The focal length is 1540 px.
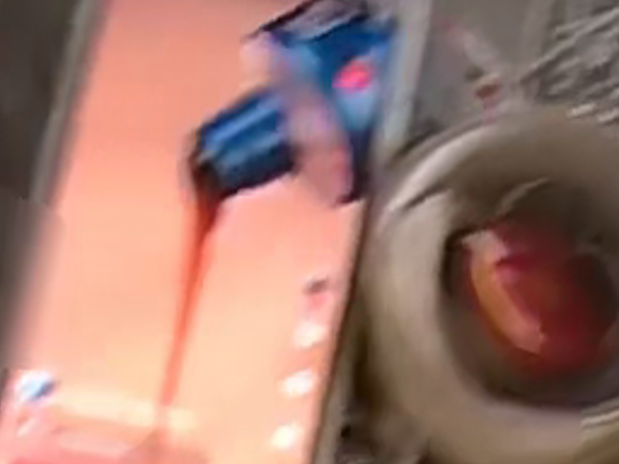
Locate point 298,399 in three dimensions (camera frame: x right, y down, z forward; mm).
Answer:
(-3, 39, 355)

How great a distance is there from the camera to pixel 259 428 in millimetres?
353

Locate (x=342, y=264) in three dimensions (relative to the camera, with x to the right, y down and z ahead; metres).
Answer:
(0.008, 0.008, 0.364)

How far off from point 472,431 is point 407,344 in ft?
0.084

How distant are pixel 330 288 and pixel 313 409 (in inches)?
1.13

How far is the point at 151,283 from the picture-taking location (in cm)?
35.7

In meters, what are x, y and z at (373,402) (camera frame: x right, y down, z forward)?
(0.016, 0.042, 0.374)

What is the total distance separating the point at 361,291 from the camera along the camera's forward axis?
1.197ft

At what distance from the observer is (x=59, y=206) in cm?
35.6

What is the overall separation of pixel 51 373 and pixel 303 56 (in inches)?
3.80

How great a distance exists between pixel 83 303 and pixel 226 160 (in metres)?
0.047

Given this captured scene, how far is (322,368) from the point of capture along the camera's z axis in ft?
1.174

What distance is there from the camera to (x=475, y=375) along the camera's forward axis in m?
0.361

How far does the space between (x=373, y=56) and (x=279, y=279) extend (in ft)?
0.199

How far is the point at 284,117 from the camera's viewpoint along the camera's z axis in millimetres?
369

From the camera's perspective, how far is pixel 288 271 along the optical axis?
36.2cm

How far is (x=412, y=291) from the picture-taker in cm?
36.4
